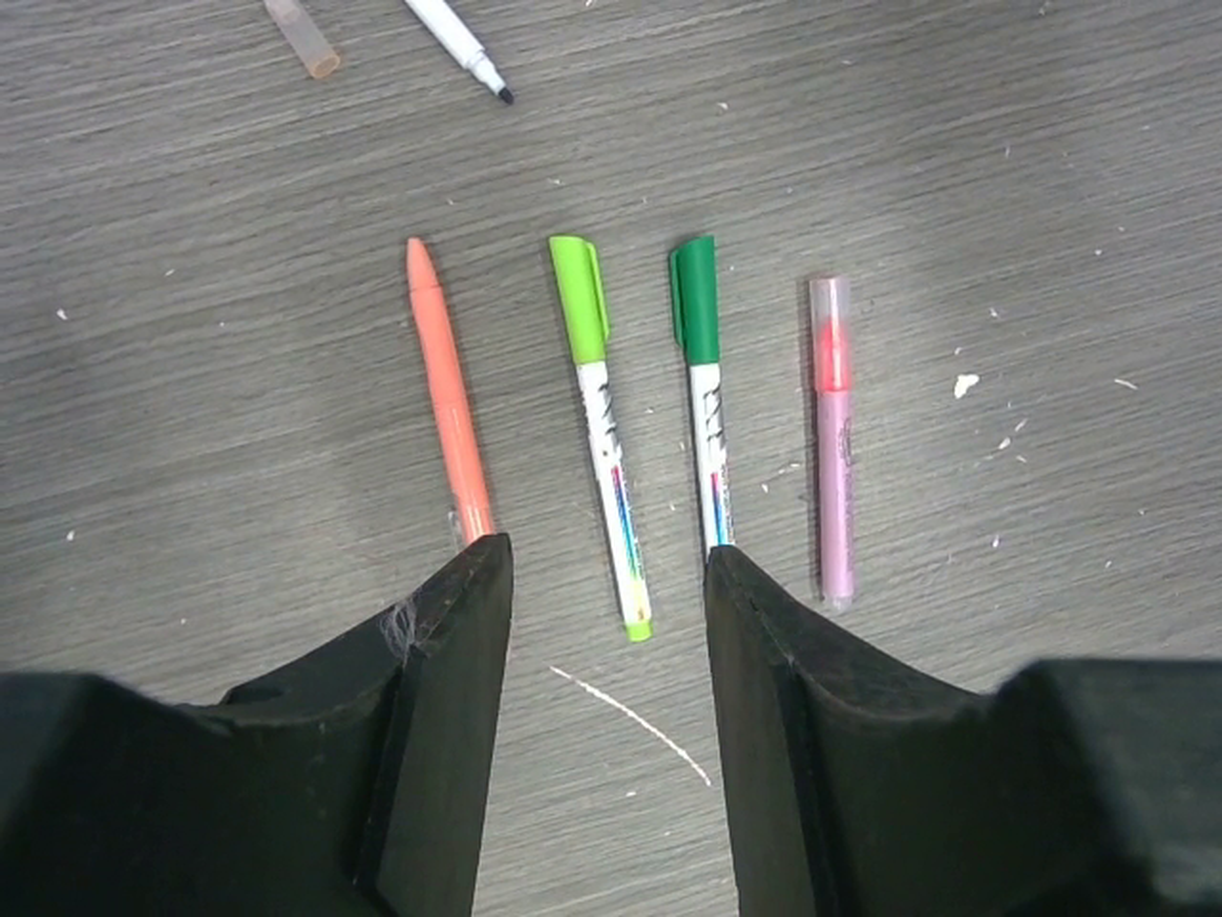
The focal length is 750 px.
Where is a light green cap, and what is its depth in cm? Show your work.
Position in the image: (575, 258)
Edge pixels: (570, 237), (595, 362)
Apparent span = √((595 - 570)² + (362 - 237)²) = 127 px
Physical span ≈ 4.1 cm
Distance = focal length · physical span / apparent span = 750 · 4.1 / 127 = 24.2 cm
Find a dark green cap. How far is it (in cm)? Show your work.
Position in the image: (694, 262)
Edge pixels: (691, 242), (698, 364)
Apparent span = √((698 - 691)² + (364 - 242)²) = 122 px
Physical span ≈ 4.0 cm
Distance = focal length · physical span / apparent span = 750 · 4.0 / 122 = 24.6 cm
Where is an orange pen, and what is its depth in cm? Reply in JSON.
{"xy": [447, 390], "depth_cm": 24.4}
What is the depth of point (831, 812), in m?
0.06
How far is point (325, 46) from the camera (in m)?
0.23
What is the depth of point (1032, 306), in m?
0.27
